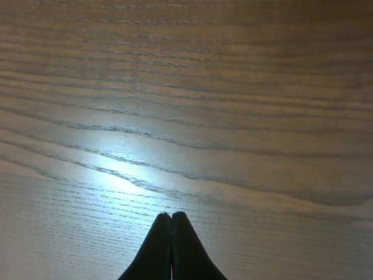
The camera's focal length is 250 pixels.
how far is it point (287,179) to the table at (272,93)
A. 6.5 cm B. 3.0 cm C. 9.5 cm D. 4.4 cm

A.

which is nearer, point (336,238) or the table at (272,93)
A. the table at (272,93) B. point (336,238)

A.

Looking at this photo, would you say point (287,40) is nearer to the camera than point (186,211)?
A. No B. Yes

B.

